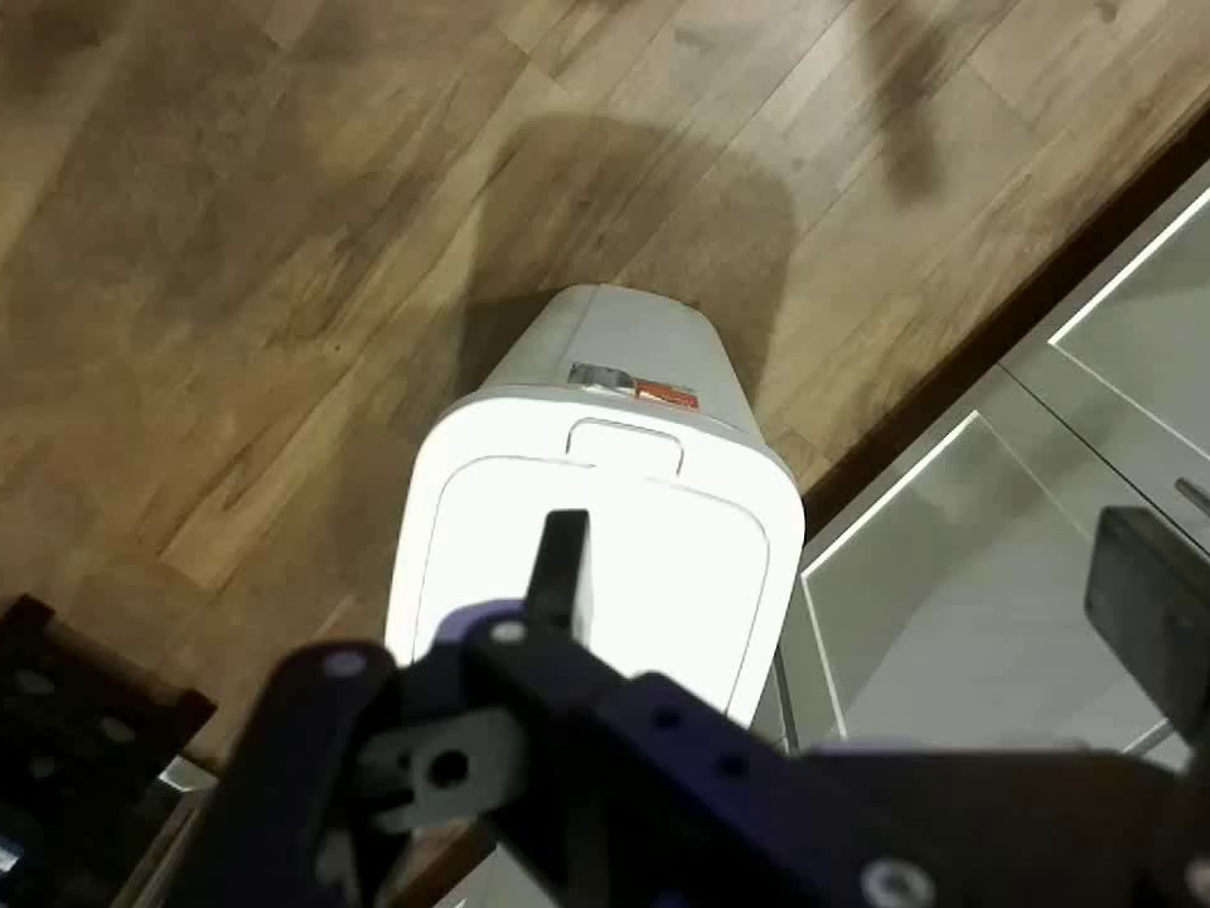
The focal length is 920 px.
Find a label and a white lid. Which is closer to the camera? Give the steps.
Label: pixel (622, 386), depth: about 77.0 cm
White lid: pixel (532, 452), depth: about 69.2 cm
Comparison: 69.2 < 77.0
Closer: white lid
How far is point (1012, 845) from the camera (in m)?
0.084
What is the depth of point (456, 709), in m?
0.111
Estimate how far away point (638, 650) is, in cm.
76.9
